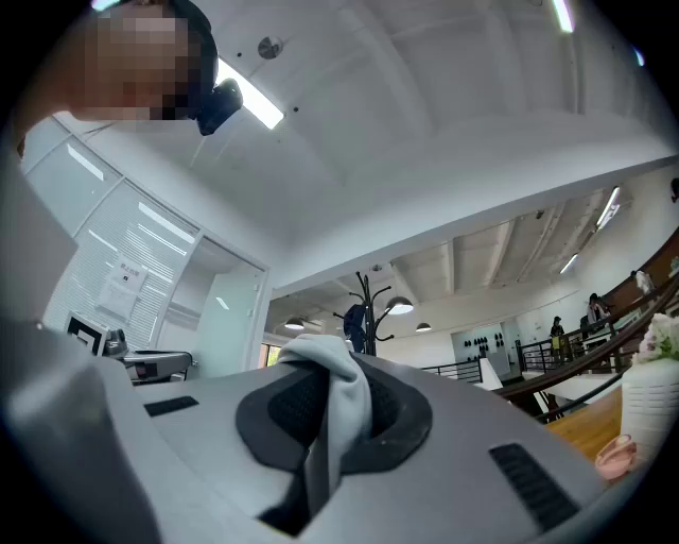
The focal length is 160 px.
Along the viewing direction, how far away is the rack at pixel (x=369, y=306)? I'd say 0.90 m.
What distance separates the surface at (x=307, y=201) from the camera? It's 2.53 m away.
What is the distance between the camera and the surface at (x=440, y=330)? That's 4.97 m.
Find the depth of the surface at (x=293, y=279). 1.94 m, roughly.
